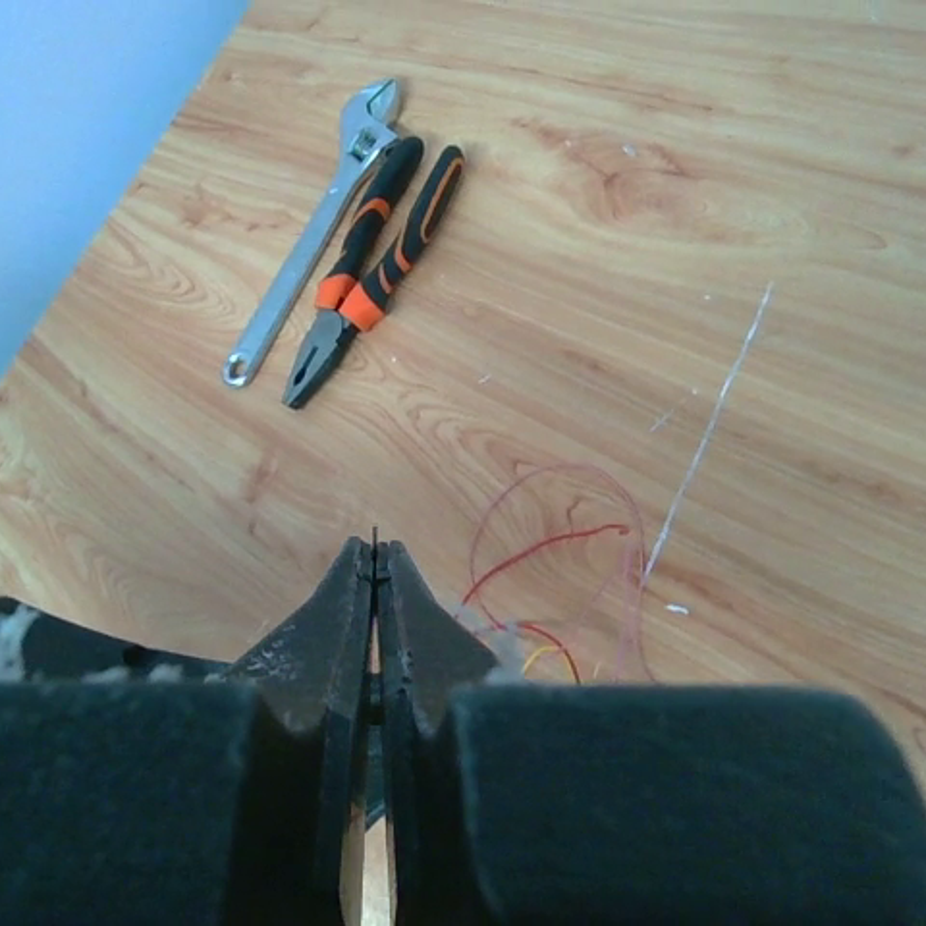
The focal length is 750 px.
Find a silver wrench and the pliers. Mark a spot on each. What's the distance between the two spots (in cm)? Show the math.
Silver wrench: pixel (367, 120), depth ~ 53.3 cm
Pliers: pixel (354, 303), depth ~ 47.5 cm
Gap in the image plane ~ 14.4 cm
Depth gap = 53.3 - 47.5 = 5.8 cm
Straight-line distance = sqrt(gap in the image plane**2 + depth gap**2) = sqrt(14.4**2 + 5.8**2) = 15.5 cm
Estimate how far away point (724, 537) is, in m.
0.349
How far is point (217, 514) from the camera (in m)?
0.499
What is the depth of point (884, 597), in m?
0.313
